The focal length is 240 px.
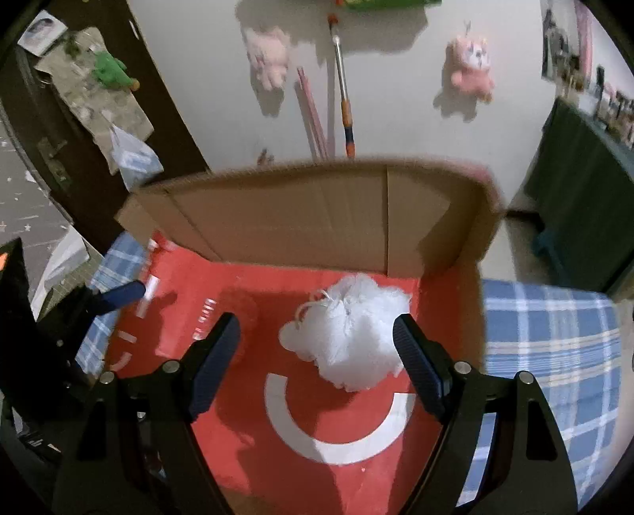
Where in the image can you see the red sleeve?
(242,313)

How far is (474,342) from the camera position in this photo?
0.132m

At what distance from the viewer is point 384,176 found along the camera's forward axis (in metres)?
0.151

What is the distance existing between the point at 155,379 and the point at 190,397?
1.5cm

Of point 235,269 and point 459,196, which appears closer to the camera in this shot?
point 459,196

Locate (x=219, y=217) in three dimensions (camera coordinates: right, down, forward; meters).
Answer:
(-0.095, -0.035, 0.230)

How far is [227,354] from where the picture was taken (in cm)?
9.3

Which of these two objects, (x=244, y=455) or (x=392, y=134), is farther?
(x=392, y=134)

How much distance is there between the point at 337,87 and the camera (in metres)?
0.822

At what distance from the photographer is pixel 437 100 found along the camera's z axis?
0.729 m

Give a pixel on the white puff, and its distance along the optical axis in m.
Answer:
[349,337], 0.161 m

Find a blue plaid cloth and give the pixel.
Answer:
[555,341]

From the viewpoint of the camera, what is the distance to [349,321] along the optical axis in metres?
0.164

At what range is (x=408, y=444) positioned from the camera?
0.481ft

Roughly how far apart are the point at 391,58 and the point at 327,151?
0.560 m

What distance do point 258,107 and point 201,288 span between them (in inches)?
39.69

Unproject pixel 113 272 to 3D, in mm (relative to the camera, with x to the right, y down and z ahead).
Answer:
(-425, 42, 383)

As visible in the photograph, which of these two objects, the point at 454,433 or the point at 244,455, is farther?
the point at 244,455

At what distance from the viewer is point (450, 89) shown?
66.9 centimetres

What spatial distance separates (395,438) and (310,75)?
42.90 inches
